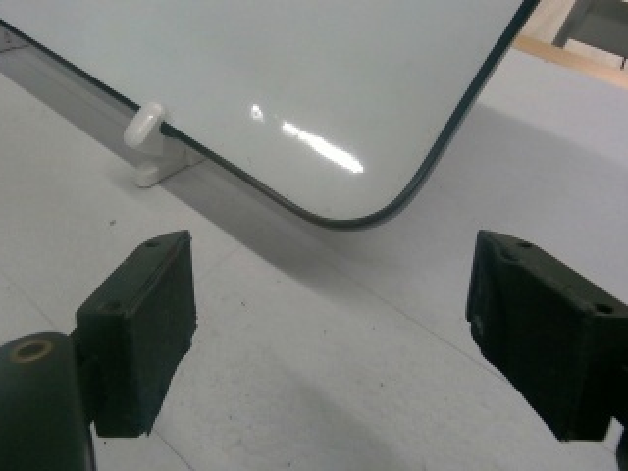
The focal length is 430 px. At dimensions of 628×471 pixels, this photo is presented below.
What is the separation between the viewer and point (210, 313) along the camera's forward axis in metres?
0.17

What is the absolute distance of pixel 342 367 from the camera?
15.8cm

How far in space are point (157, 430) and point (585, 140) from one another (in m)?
0.30

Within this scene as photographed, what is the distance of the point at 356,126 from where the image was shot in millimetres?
162

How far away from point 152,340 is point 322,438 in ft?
0.29

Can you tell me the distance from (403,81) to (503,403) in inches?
4.86

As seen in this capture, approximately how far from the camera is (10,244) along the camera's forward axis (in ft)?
0.56

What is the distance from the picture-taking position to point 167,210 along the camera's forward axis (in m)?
0.20

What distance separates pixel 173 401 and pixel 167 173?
4.34 inches

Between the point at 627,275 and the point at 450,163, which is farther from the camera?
the point at 450,163

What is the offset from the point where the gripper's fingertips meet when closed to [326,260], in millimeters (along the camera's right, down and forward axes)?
(2, 4, 77)

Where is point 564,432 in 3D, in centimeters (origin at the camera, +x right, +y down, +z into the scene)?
(4.2, 3.3, 7.4)

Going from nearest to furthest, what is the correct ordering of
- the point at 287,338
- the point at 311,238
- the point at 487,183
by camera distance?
the point at 287,338
the point at 311,238
the point at 487,183

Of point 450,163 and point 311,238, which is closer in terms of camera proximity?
point 311,238

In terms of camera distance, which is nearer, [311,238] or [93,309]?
[93,309]

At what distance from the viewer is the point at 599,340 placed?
2.69 inches

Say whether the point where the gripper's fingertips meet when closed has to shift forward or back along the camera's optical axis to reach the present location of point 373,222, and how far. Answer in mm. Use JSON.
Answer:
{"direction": "forward", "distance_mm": 46}

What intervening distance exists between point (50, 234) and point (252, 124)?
9.9cm

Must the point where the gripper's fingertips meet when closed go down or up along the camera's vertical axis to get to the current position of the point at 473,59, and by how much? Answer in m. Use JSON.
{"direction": "up", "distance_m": 0.069}

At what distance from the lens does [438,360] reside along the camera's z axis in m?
0.17

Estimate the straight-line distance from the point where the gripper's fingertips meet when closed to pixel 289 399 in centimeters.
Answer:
6.2

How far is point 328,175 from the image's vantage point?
16.3cm

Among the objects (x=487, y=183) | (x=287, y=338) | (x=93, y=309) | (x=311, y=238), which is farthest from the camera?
(x=487, y=183)

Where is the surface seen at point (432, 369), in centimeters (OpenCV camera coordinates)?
(4.4, 5.1, 16.3)

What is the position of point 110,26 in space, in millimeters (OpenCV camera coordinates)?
(-99, -102, 202)

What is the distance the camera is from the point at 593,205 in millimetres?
240

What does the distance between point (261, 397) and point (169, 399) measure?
0.102 ft
